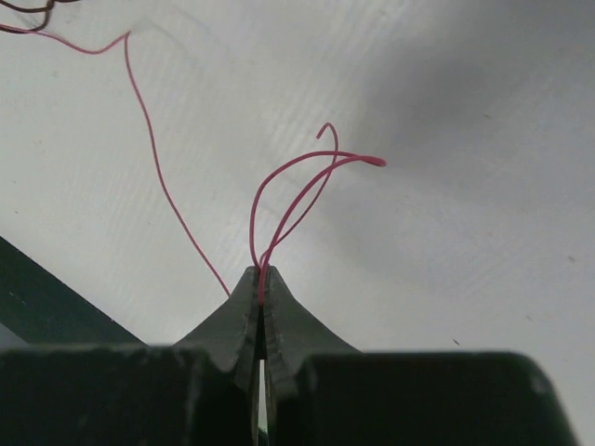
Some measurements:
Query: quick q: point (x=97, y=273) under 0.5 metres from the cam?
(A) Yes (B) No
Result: A
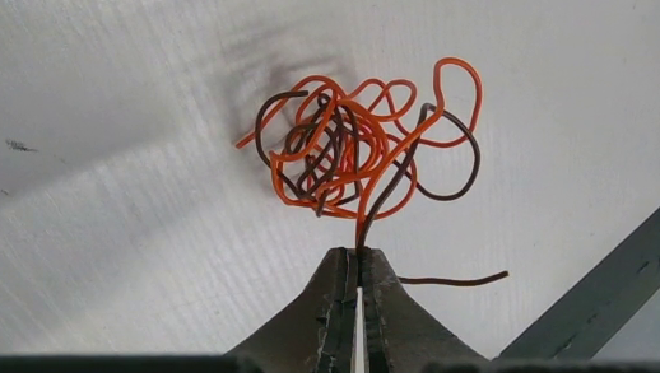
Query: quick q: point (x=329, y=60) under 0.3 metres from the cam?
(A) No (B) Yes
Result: B
